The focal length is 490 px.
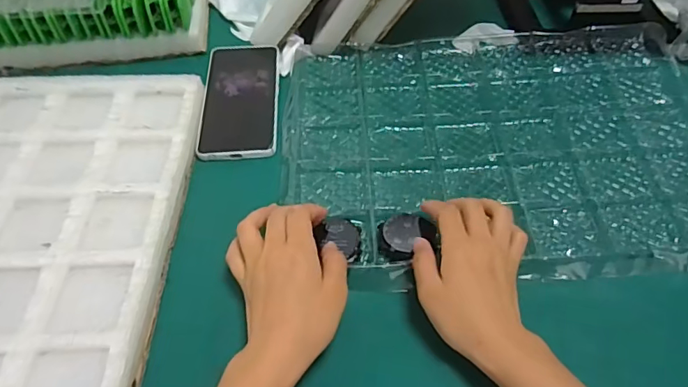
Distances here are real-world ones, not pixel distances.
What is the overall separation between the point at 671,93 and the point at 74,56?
67.5 centimetres

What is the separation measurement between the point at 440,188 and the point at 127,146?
30.0 centimetres

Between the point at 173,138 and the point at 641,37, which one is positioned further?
the point at 641,37

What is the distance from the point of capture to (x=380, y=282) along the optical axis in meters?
0.412

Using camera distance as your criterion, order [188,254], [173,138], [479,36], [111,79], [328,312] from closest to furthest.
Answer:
[328,312]
[188,254]
[173,138]
[111,79]
[479,36]

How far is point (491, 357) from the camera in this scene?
12.99 inches

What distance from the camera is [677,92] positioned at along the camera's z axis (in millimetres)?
503

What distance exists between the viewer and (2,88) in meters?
0.533

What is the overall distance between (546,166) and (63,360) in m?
0.442

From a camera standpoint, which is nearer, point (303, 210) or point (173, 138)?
point (303, 210)

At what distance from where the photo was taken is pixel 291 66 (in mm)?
579

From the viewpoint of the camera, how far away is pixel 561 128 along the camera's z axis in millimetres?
508

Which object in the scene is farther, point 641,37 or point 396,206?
point 641,37

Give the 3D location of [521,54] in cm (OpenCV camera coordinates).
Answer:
(21.2, -16.6, 56.8)

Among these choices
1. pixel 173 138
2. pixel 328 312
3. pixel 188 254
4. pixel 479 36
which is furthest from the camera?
pixel 479 36

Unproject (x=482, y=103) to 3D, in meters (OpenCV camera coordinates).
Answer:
(0.154, -0.100, 0.534)

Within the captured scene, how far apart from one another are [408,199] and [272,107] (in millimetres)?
184

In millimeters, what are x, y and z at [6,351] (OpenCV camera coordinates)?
(-232, 109, 365)

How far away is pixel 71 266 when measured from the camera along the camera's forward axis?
0.407m

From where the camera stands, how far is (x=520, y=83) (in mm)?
545

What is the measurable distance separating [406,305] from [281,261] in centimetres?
11.0

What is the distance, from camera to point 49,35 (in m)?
0.562

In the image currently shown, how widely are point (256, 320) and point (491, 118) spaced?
32.6 centimetres
